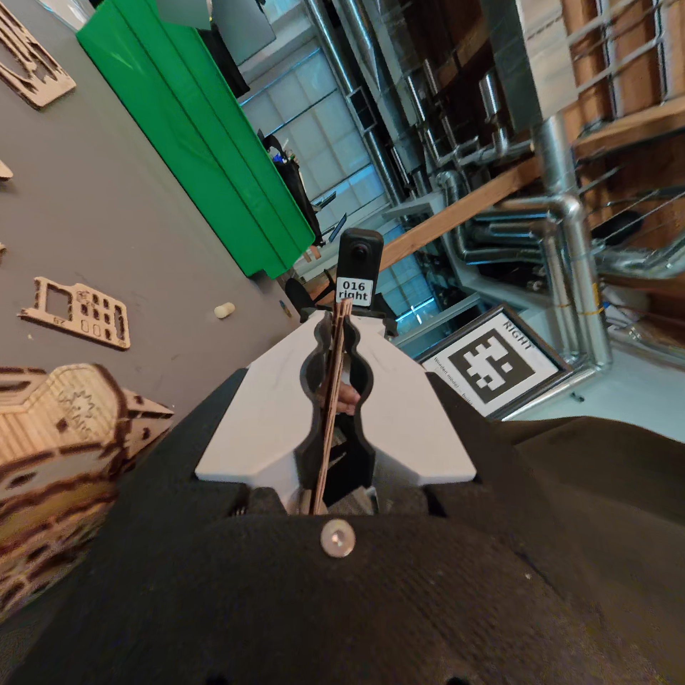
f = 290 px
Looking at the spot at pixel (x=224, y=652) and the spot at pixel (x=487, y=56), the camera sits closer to the spot at pixel (x=224, y=652).
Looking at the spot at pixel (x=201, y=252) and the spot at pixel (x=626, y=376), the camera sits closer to the spot at pixel (x=201, y=252).
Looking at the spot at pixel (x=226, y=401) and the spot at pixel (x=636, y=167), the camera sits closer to the spot at pixel (x=226, y=401).
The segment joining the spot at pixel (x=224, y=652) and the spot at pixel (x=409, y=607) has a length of 0.026 m.
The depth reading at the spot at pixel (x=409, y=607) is 0.043 m.
